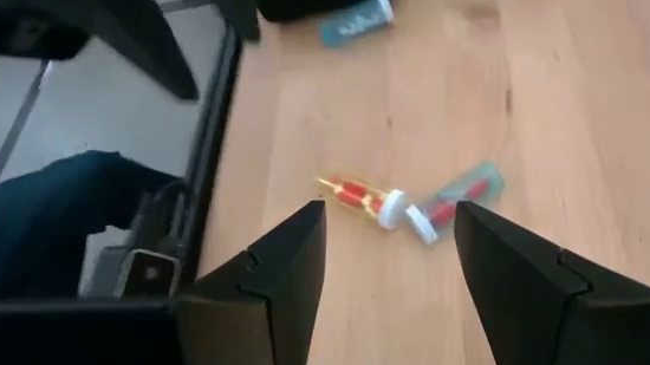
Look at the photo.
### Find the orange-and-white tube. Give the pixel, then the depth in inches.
(356,194), 10.9 inches

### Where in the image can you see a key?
There isn't a key in this view.

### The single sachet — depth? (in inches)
I'd need a view that shows the single sachet, and this one doesn't.

